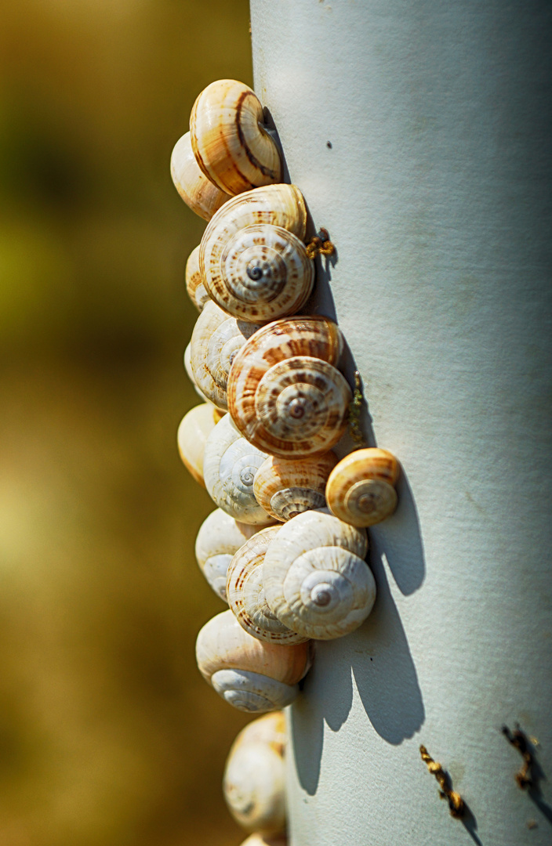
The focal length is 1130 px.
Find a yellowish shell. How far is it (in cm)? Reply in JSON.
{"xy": [289, 388], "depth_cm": 12.6}
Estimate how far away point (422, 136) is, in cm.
12.2
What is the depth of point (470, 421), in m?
0.124
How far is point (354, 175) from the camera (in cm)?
12.7
